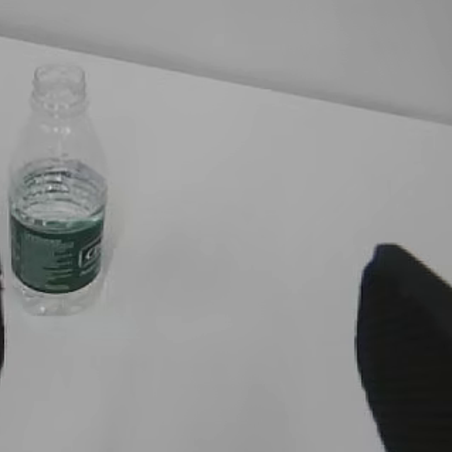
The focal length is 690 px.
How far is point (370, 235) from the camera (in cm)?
56.3
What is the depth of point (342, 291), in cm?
51.4
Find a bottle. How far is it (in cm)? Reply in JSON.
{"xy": [57, 173], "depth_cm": 40.9}
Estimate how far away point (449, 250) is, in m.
0.560
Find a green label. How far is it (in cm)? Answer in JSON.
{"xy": [54, 261], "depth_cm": 43.2}
